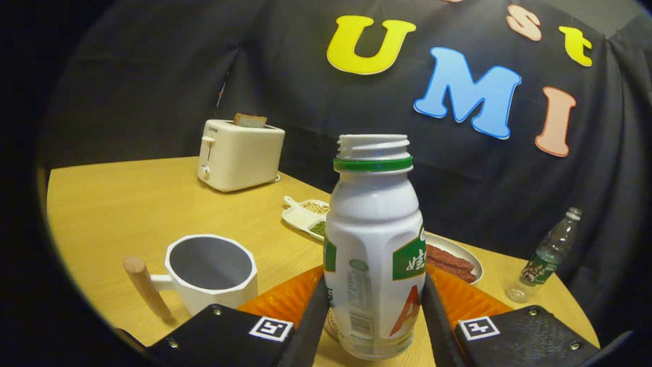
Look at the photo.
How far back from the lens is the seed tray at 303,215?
19.1 inches
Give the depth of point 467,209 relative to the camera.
26.4 inches
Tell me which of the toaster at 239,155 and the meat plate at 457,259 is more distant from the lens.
The toaster
